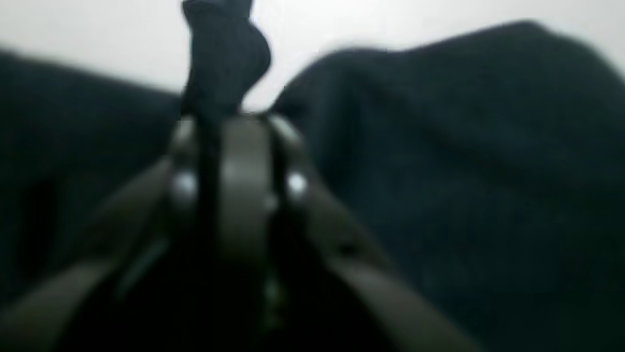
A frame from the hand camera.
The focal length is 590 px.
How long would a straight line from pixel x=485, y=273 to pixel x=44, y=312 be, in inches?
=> roughly 5.1 inches
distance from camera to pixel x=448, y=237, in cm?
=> roughly 17.0 centimetres
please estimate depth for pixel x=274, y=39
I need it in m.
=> roughly 0.193 metres
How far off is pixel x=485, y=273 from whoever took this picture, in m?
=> roughly 0.170 metres
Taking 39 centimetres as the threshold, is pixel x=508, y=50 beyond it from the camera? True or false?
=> false
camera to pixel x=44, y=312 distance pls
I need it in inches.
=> roughly 2.7 inches
